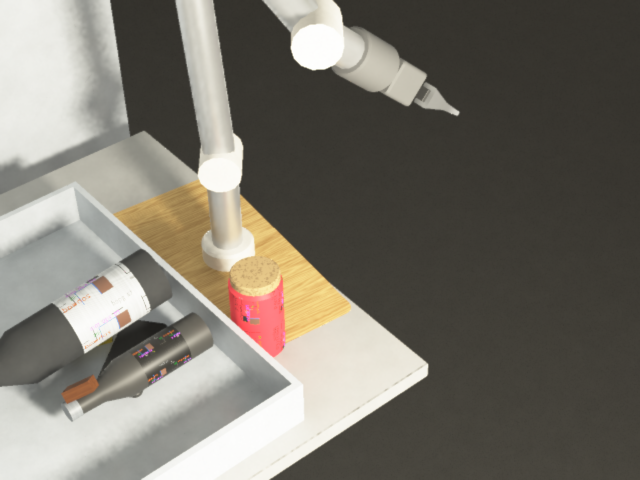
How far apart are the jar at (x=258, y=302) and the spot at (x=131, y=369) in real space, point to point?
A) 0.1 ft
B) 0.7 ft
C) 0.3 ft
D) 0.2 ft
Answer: B)
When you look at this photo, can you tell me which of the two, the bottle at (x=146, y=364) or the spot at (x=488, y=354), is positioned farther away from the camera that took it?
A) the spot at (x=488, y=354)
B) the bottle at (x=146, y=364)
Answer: A)
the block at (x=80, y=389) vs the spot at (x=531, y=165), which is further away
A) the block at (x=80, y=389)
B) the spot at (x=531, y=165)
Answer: B)
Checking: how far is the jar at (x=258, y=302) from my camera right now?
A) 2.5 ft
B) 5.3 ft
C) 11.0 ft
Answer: B)
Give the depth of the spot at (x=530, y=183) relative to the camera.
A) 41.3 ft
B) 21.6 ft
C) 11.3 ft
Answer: C)
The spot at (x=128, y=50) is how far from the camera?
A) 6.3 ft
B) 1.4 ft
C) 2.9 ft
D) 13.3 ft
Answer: D)
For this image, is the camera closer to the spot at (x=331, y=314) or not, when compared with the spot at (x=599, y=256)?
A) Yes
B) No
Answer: A)
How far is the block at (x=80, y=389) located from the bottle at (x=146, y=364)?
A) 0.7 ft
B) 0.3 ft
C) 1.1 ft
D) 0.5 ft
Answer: B)
